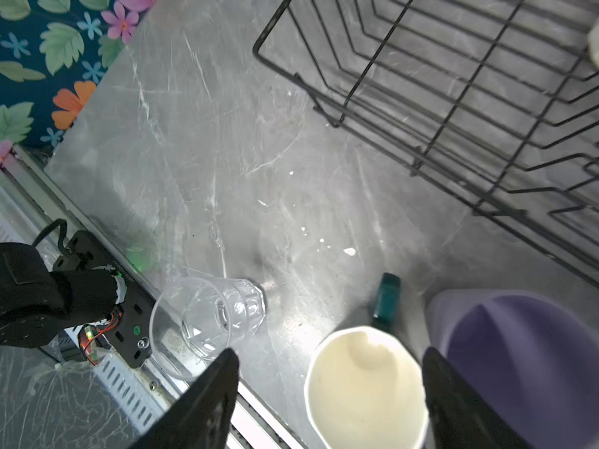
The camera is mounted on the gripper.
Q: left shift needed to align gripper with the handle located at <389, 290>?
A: No
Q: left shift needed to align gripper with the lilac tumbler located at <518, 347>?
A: No
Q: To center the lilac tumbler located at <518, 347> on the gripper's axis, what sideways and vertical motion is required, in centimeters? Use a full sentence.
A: The gripper should go 15.5 cm to the right and 8.8 cm down.
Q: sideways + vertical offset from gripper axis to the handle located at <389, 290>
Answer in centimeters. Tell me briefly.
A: Go 4.9 cm to the right and 4.0 cm down.
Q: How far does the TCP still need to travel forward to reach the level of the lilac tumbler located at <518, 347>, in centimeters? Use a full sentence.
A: In the pointing direction, the distance still to close between the jaws and the lilac tumbler located at <518, 347> is 7.6 cm.
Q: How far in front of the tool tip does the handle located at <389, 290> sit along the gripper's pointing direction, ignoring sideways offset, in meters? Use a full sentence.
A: To be level with the handle located at <389, 290>, the gripper must still advance 0.083 m.
